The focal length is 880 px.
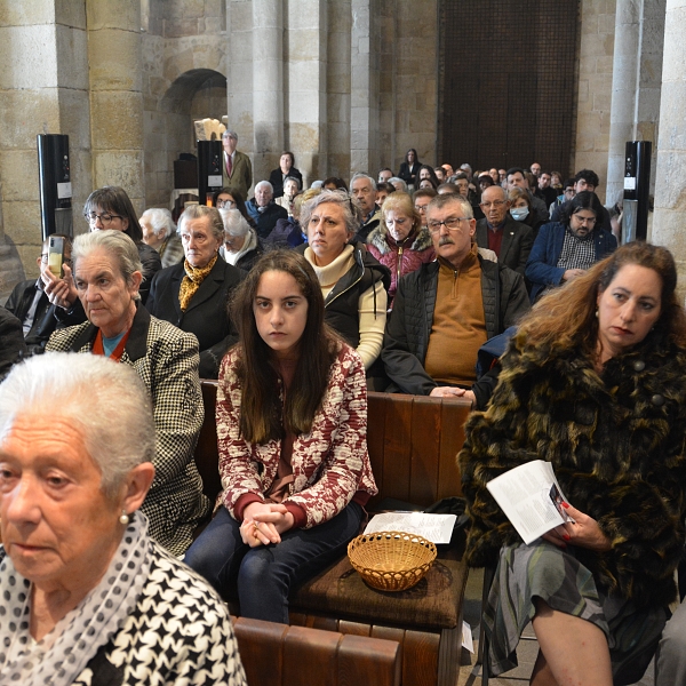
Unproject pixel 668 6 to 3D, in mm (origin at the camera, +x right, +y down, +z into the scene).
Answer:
(2101, -2174, 5684)

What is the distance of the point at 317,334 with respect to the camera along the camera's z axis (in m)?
3.04

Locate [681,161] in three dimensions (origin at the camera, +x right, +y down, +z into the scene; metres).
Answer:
(2.14, -1.15, 5.57)

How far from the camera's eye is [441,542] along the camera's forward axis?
3.01 metres

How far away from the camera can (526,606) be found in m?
2.61

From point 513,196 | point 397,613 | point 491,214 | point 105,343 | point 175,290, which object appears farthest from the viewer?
point 513,196

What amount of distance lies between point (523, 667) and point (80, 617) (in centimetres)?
220

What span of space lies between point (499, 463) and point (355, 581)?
60 centimetres

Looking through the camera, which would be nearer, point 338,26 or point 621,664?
point 621,664

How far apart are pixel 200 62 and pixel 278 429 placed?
1474 cm

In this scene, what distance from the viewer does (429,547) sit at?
9.29 ft

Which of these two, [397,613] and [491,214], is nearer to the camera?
[397,613]

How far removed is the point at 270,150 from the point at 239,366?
940cm

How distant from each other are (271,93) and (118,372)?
1077 centimetres

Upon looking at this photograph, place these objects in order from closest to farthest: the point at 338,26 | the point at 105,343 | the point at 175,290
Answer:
1. the point at 105,343
2. the point at 175,290
3. the point at 338,26

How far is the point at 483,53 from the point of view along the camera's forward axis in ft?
65.0

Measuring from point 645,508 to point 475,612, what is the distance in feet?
3.82

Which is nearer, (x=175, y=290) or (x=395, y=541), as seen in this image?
(x=395, y=541)

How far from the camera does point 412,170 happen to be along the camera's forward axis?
49.2 ft

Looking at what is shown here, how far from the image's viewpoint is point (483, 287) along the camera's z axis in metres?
4.36

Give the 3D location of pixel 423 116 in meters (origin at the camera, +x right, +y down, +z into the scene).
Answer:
(1.80, -5.06, 19.62)

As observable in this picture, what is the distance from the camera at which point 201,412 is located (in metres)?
3.13

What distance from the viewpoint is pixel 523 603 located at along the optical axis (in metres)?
2.63
